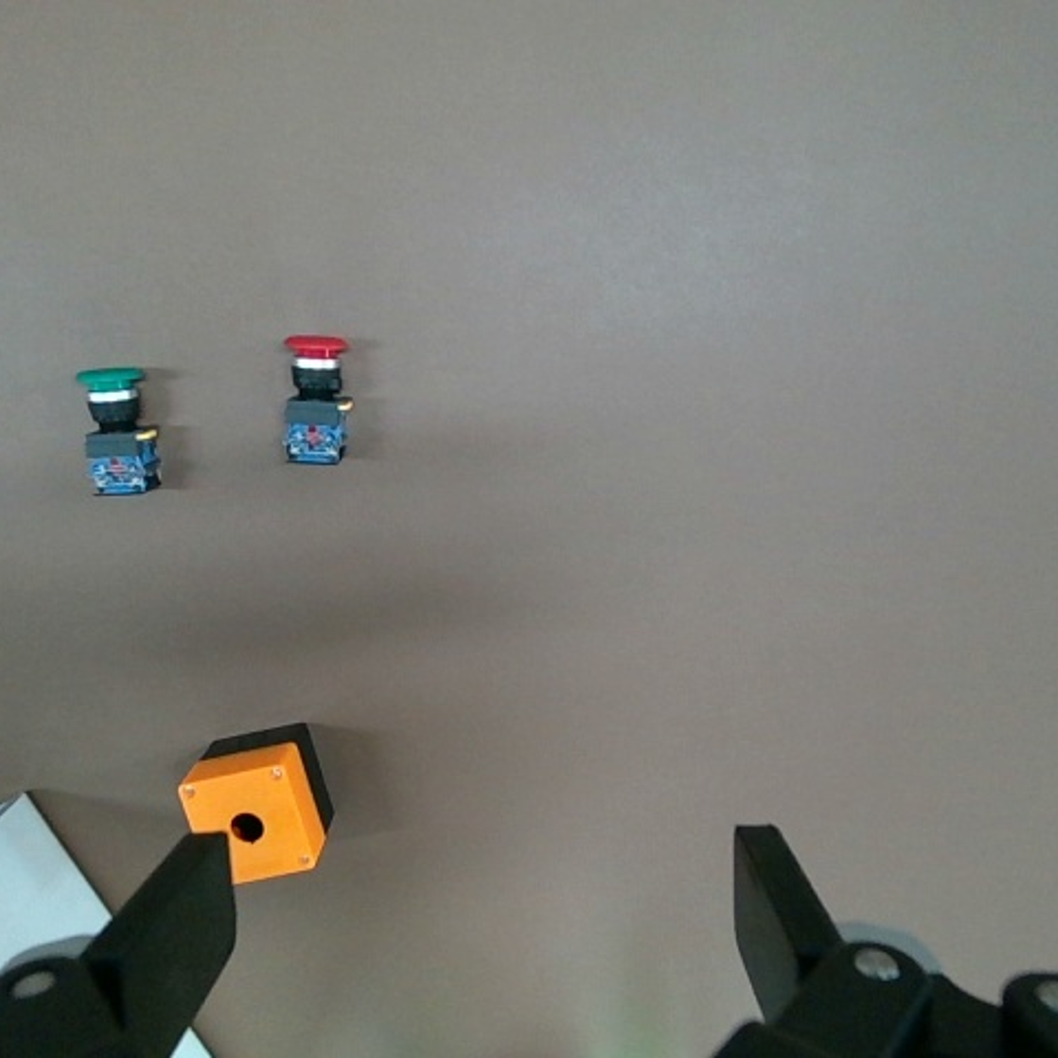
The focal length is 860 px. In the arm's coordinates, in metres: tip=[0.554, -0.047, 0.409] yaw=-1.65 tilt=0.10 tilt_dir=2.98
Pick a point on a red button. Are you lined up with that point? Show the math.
Red button: pixel (314, 397)
Going straight down, the gripper lands at: (522, 490)
Error right in the picture ≈ -0.129 m
Error up in the picture ≈ 0.064 m
Picture right, in the arm's axes = (cos(yaw), sin(yaw)) = (cos(-1.65), sin(-1.65)) = (-0.079, -0.997)
Picture up, in the arm's axes = (-sin(yaw), cos(yaw)) = (0.997, -0.079)
Move = error right · picture right + error up · picture up = -0.129 · (-0.079, -0.997) + 0.064 · (0.997, -0.079) = (0.074, 0.124) m
Goal = tip + move = (0.554, -0.047) + (0.074, 0.124) = (0.628, 0.077) m
Length of the move = √(0.074² + 0.124²) = 0.144 m
Lined up (within 0.02 m)? 0.144 ≥ 0.02, so no
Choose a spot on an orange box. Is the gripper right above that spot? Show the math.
Orange box: pixel (254, 807)
Going straight down, the gripper lands at: (522, 490)
Error right in the picture ≈ -0.176 m
Error up in the picture ≈ -0.197 m
Picture right, in the arm's axes = (cos(yaw), sin(yaw)) = (cos(-1.65), sin(-1.65)) = (-0.079, -0.997)
Picture up, in the arm's axes = (-sin(yaw), cos(yaw)) = (0.997, -0.079)
Move = error right · picture right + error up · picture up = -0.176 · (-0.079, -0.997) + (-0.197) · (0.997, -0.079) = (-0.183, 0.191) m
Goal = tip + move = (0.554, -0.047) + (-0.183, 0.191) = (0.371, 0.144) m
Length of the move = √((-0.183)² + 0.191²) = 0.265 m
Lined up (within 0.02 m)? 0.265 ≥ 0.02, so no
